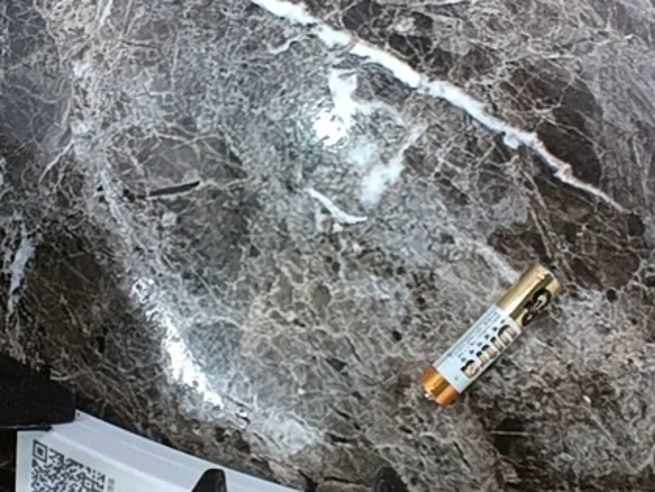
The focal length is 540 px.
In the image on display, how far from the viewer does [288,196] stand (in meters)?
0.151

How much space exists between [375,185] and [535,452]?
84 mm

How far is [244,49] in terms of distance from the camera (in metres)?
0.163

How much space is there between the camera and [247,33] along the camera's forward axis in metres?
0.165

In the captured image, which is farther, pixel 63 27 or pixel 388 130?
pixel 63 27

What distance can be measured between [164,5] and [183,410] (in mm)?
138

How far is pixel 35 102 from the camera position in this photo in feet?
0.582

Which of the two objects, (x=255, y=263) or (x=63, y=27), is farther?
(x=63, y=27)

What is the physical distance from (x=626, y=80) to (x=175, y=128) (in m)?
0.141

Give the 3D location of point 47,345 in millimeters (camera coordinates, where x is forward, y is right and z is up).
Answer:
(157, -91, -34)

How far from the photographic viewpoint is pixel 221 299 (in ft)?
0.490

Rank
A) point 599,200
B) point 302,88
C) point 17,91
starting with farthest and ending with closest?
point 17,91 → point 302,88 → point 599,200

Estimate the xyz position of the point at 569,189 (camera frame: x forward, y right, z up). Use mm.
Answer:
(137, 67, 15)

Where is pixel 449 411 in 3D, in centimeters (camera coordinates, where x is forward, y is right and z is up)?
(13.3, 3.2, -4.3)

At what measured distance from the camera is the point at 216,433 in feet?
0.467

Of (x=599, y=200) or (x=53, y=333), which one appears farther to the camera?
(x=53, y=333)

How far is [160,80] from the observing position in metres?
0.168

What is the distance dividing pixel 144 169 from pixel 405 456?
0.116 metres

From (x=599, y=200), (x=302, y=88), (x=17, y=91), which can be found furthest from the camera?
(x=17, y=91)

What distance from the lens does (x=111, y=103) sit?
0.557 ft

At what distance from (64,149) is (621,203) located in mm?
179

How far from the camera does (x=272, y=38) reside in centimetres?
16.2

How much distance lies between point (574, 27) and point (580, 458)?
0.125 metres
